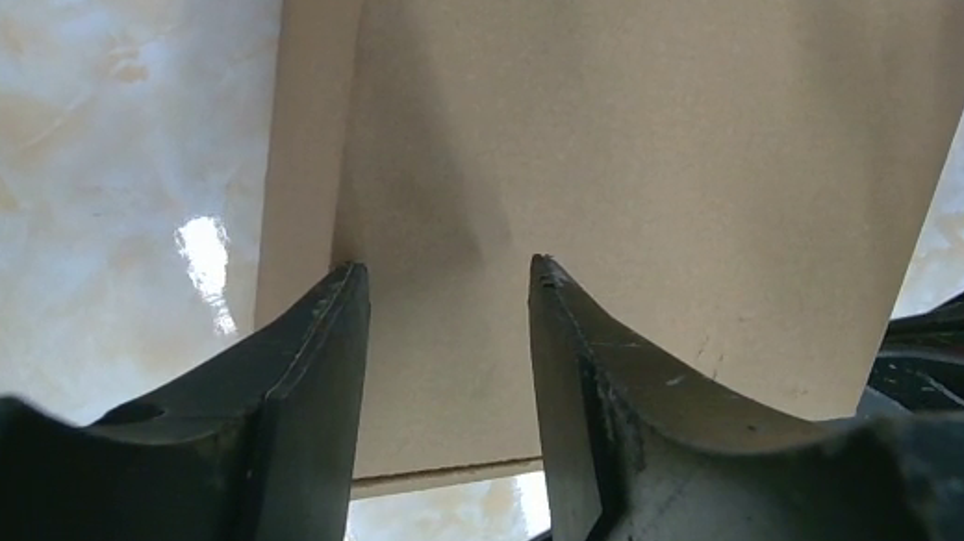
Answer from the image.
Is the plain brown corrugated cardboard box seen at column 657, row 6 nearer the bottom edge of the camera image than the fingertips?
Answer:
No.
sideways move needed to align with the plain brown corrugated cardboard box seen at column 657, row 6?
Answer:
0.048 m to the right.
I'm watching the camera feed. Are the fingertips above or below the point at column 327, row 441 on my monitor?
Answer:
Above.
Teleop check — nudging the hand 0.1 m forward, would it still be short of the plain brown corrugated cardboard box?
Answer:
No.
